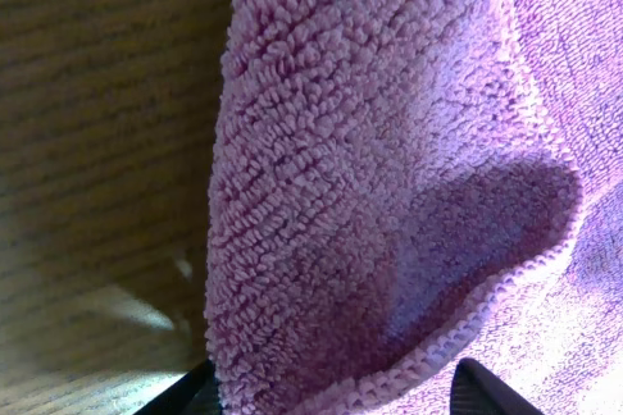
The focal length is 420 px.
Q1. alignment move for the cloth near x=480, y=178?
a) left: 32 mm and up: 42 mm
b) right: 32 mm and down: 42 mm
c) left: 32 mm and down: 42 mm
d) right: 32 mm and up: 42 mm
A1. d

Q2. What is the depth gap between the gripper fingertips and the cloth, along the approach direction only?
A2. 17 mm

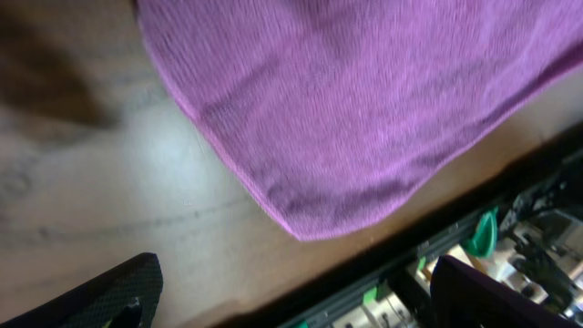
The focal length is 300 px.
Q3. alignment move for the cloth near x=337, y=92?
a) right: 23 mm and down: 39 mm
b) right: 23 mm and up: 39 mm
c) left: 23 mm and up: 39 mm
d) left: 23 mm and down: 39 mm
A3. b

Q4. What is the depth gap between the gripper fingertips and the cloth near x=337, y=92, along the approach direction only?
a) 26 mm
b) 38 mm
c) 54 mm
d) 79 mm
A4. d

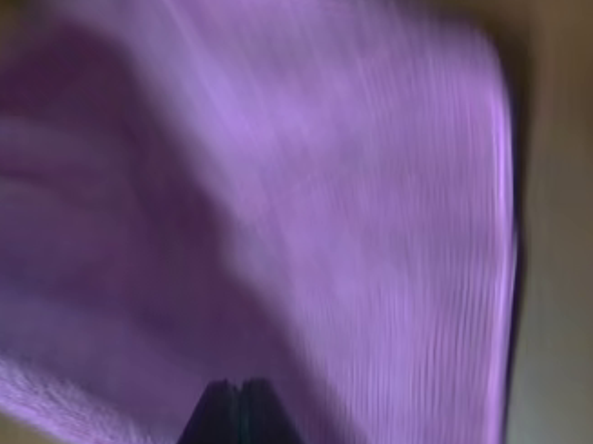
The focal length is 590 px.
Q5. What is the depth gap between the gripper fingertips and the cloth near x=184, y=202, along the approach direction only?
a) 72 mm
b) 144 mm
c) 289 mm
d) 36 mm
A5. b

